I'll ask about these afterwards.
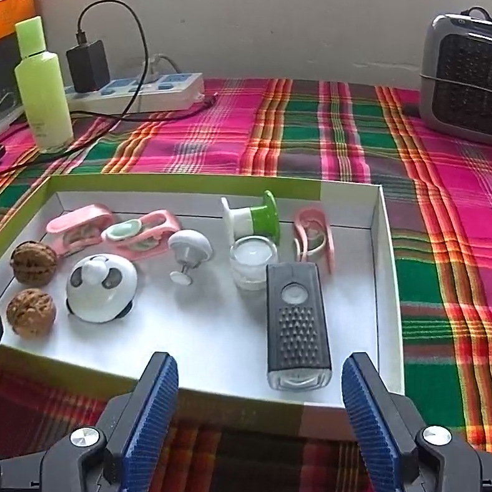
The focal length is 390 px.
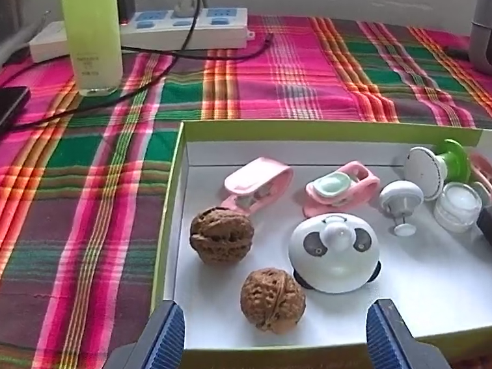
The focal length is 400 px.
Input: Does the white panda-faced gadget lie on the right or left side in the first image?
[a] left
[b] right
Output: a
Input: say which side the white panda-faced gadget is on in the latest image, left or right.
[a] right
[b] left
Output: a
